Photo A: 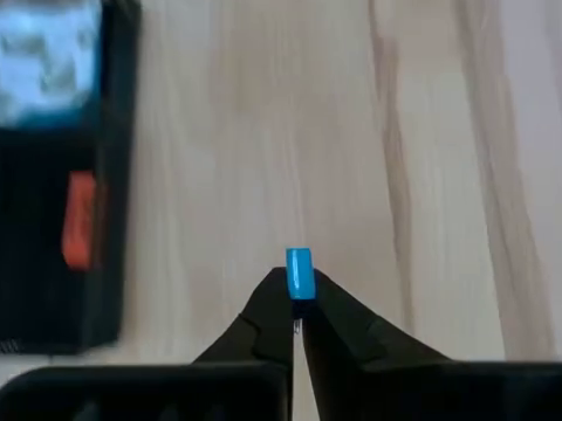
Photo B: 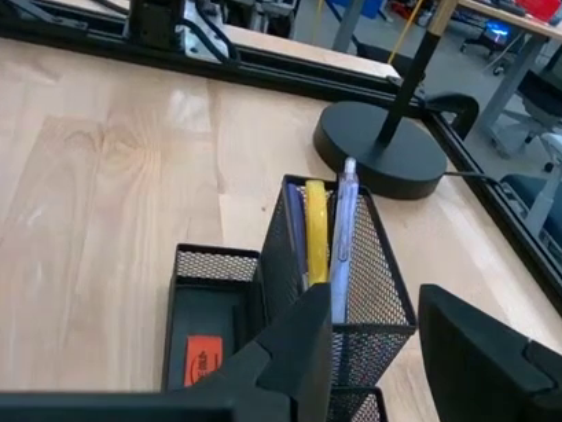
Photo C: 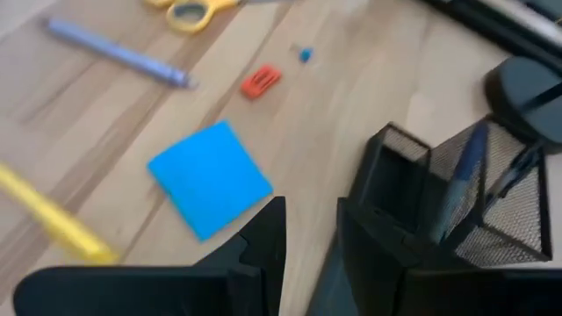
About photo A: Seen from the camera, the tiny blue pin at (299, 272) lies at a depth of 0.096 meters.
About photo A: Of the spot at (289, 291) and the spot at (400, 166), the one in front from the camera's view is the spot at (289, 291).
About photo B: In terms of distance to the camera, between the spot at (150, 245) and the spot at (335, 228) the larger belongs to the spot at (150, 245).
